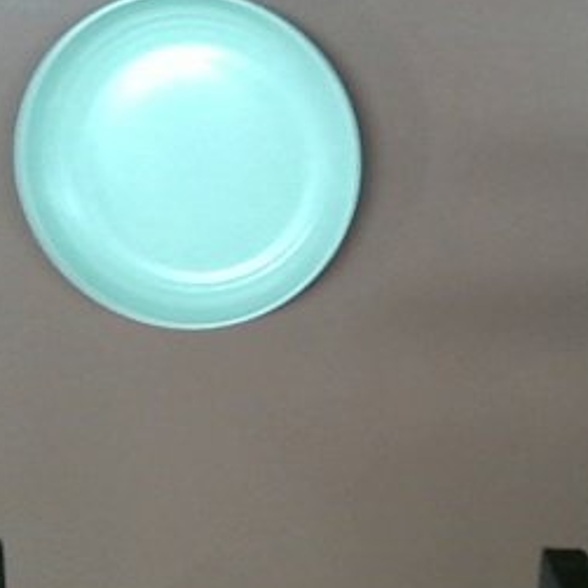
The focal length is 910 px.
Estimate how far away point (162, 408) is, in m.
0.590
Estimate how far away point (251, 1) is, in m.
0.532
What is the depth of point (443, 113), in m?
0.548
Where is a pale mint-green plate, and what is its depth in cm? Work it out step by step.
Location: (186, 127)
Edges: (15, 158), (359, 158)
Size in the image = 359 - 15 = 344 px
Physical size ~ 20.0 cm
Depth = focal length * physical size / size in the image = 910 * 20.0 / 344 = 52.9 cm
